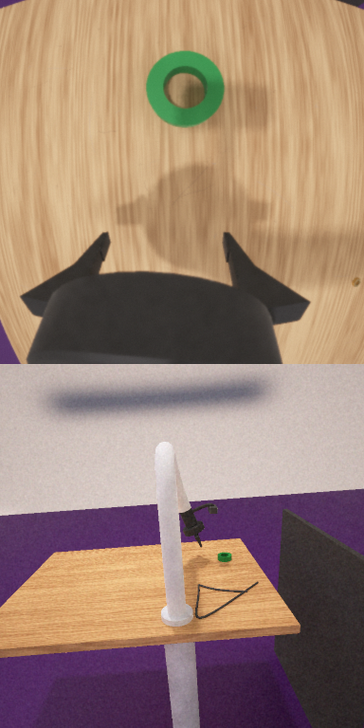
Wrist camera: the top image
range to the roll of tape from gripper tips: 0.120m
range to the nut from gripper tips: 0.239m
